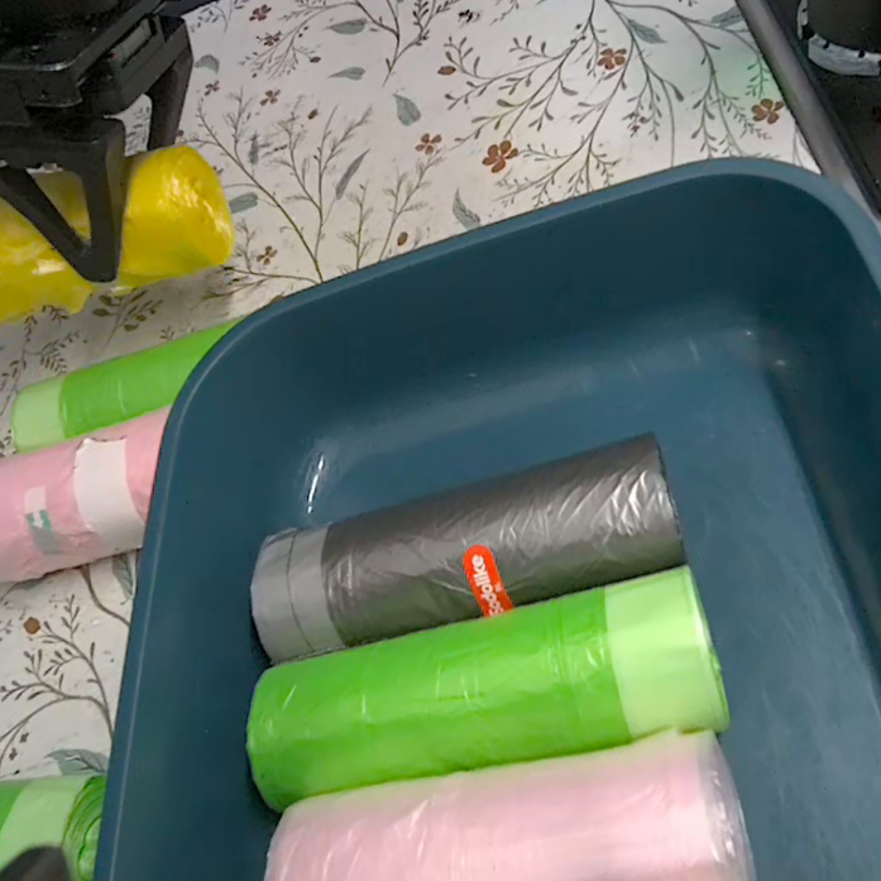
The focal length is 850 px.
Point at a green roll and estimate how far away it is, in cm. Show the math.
Pixel: (583, 671)
Edges: (246, 730), (712, 647)
Apparent size = √((712 - 246)² + (730 - 647)²) = 473 px
Real size ≈ 14.5 cm
Depth = focal length × real size / apparent size = 850 × 14.5 / 473 = 26.1 cm
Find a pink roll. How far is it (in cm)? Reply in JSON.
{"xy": [558, 856], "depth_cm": 21.3}
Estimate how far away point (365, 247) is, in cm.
43.0
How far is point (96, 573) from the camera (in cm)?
37.7
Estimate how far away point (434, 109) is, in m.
0.468
